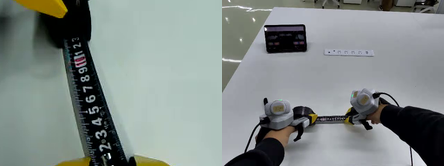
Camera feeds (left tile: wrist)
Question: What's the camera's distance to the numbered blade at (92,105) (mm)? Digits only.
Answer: 140

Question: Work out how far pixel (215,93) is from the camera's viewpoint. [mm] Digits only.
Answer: 154

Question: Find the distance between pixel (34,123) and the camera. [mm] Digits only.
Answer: 147

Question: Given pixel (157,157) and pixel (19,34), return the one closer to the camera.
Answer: pixel (157,157)

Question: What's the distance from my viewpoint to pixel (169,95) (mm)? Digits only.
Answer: 156

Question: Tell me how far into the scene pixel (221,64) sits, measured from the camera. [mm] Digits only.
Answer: 171

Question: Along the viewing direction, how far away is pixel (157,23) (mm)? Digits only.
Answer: 203

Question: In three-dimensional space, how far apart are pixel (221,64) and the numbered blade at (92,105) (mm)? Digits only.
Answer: 141

